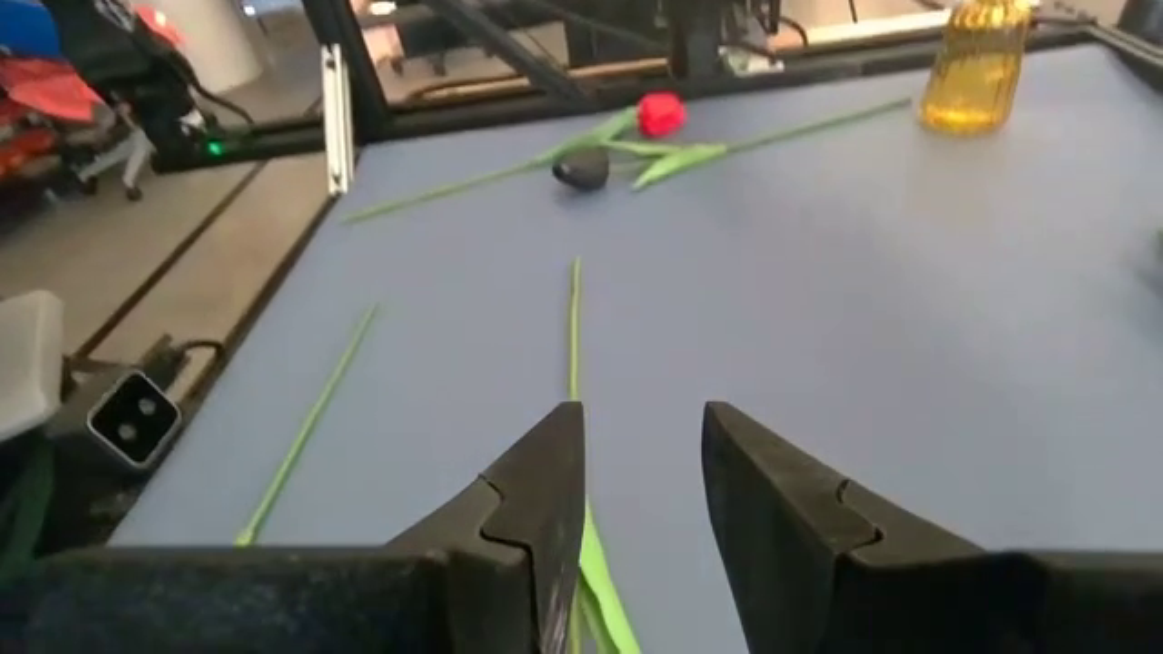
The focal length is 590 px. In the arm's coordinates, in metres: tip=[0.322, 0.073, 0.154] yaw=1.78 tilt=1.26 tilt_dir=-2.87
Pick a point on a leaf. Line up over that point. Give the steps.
Leaf: at (700, 153)
Where the gripper would land: below the image
Offset right in the image ≈ 0.062 m
Offset up in the image ≈ 0.422 m
Image right, in the arm's axes = (cos(yaw), sin(yaw)) = (cos(1.78), sin(1.78)) = (-0.208, 0.978)
Image up, in the arm's axes = (-sin(yaw), cos(yaw)) = (-0.978, -0.208)
Move = offset right × image right + offset up × image up = 0.062 × (-0.208, 0.978) + 0.422 × (-0.978, -0.208) = (-0.426, -0.027) m
New position = tip + move = (0.322, 0.073) + (-0.426, -0.027) = (-0.104, 0.046) m
Length of the move = √((-0.426)² + (-0.027)²) = 0.427 m
Lined up to begin with (within 0.02 m)? 0.427 ≥ 0.02, so no
